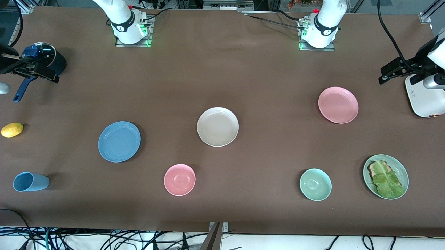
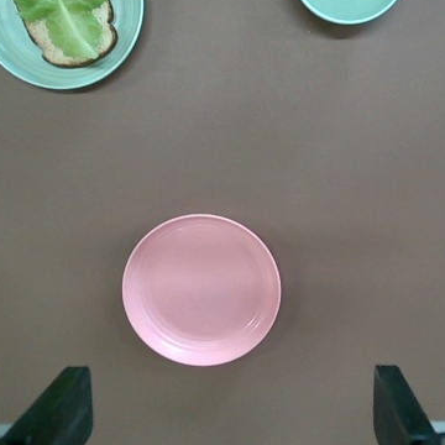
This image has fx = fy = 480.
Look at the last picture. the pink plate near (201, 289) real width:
20.0 centimetres.
